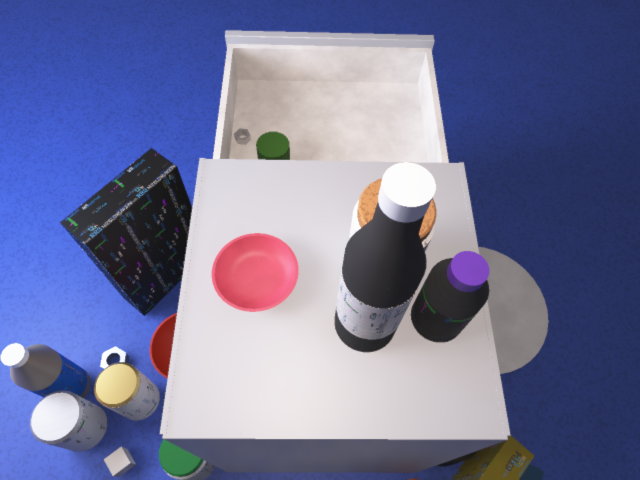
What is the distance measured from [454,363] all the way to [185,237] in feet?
1.81

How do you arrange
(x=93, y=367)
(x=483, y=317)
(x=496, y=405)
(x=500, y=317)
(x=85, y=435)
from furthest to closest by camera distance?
(x=500, y=317), (x=93, y=367), (x=85, y=435), (x=483, y=317), (x=496, y=405)

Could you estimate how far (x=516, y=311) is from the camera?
0.93m

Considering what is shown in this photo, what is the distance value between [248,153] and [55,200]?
565 millimetres

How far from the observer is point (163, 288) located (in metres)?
0.91

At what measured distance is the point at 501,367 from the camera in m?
0.87

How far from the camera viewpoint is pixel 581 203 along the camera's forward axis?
3.454 ft

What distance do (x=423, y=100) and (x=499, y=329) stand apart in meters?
0.45

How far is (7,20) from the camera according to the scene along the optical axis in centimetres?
127.6

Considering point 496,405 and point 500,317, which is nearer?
point 496,405

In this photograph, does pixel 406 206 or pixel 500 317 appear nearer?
pixel 406 206

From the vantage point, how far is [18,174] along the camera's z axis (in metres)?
1.05

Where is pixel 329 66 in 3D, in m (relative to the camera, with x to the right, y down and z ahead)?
(0.014, -0.249, 0.718)

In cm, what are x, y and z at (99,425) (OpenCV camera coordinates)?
(-34.5, 29.1, 78.3)

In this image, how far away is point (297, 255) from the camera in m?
0.52

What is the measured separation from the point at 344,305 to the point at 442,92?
36.64 inches

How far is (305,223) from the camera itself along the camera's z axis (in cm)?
53.4
